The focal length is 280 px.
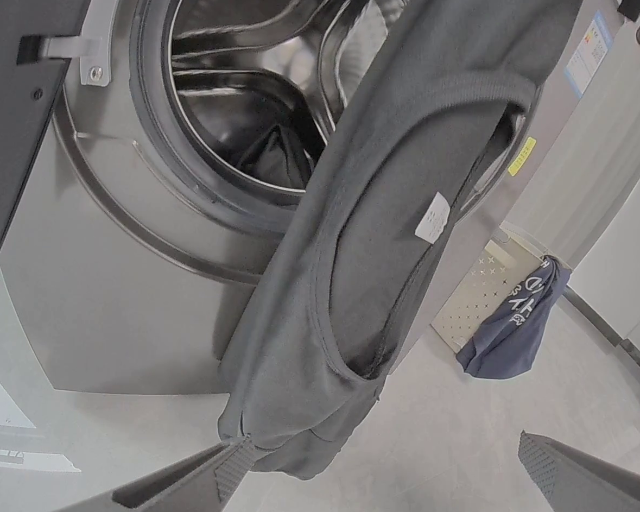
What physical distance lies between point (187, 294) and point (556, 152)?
58.60 inches

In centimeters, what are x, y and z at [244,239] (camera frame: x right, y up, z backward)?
(-7.3, 1.6, -27.6)

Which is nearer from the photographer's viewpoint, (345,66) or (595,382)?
(345,66)

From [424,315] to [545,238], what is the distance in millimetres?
1459

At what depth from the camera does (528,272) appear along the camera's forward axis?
50.4cm

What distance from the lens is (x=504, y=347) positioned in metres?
0.518

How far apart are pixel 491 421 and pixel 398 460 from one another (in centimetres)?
29.4

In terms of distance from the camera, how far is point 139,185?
0.223 m

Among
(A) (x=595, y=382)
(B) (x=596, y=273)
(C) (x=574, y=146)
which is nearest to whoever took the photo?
(A) (x=595, y=382)

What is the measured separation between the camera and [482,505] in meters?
0.319

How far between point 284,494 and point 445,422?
359 mm

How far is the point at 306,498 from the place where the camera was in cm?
30.5

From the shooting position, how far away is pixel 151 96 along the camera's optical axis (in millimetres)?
187

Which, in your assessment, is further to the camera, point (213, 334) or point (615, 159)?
point (615, 159)

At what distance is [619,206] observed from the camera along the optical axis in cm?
137.6

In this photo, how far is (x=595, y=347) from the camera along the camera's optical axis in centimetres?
114.5

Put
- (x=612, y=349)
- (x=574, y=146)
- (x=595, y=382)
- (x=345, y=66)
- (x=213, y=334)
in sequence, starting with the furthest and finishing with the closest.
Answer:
(x=612, y=349) → (x=574, y=146) → (x=595, y=382) → (x=345, y=66) → (x=213, y=334)

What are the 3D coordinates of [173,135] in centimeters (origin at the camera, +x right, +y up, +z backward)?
(-11.5, 9.4, -20.8)

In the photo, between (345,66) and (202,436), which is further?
(345,66)

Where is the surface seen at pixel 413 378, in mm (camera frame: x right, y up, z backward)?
(202, -271, -563)

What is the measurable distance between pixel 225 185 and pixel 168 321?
0.533ft

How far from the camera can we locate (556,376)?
73.9 centimetres

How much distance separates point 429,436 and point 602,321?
7.018 ft
